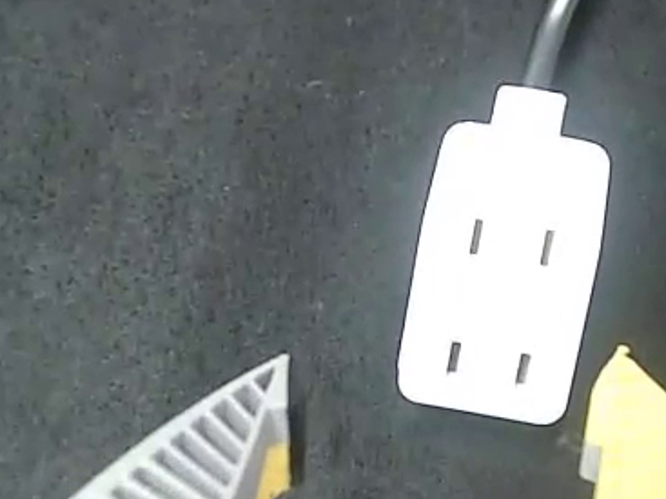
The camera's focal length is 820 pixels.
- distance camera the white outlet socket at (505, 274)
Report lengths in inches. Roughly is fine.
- I'd say 5 inches.
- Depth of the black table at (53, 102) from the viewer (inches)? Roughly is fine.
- Around 6 inches.
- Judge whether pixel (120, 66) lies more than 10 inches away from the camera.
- no
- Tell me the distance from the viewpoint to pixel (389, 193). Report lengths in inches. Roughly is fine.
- It's roughly 6 inches from the lens.
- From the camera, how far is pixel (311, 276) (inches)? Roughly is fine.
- It's 6 inches away.
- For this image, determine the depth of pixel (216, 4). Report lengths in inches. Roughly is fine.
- About 6 inches.
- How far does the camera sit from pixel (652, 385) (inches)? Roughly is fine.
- Maybe 5 inches.
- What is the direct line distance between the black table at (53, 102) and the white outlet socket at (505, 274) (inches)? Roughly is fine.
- Best guess: 3 inches.
